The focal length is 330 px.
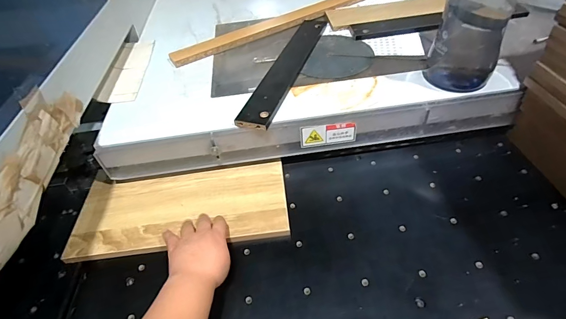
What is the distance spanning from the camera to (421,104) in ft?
1.865

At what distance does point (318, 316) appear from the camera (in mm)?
440

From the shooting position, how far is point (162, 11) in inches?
37.66

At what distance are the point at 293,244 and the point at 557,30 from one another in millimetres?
503

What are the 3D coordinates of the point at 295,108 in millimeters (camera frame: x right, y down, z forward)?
(21, -90, 579)

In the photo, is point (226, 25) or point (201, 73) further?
point (226, 25)

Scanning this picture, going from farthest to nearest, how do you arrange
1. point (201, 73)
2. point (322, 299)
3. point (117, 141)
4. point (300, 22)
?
1. point (300, 22)
2. point (201, 73)
3. point (117, 141)
4. point (322, 299)

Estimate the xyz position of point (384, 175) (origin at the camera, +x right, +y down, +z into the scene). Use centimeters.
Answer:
(18.5, 3.0, 59.7)

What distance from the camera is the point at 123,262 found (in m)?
0.516

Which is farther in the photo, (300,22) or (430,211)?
(300,22)

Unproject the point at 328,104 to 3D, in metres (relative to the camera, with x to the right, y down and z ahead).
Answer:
(0.081, -0.097, 0.580)

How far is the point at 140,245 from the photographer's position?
533 millimetres

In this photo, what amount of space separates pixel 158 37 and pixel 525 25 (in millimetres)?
850

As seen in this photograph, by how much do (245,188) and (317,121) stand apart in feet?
0.564

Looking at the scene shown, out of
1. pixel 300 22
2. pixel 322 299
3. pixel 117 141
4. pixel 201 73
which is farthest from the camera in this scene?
pixel 300 22

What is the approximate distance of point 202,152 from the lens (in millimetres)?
584

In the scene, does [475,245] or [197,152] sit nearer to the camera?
[475,245]

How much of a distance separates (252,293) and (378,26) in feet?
2.073

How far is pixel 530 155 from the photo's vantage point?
0.578 m

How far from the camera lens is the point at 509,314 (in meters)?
0.420

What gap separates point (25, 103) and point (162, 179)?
24.6 centimetres

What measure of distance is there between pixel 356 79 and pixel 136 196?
46.2 centimetres

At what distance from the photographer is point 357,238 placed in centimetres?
51.6
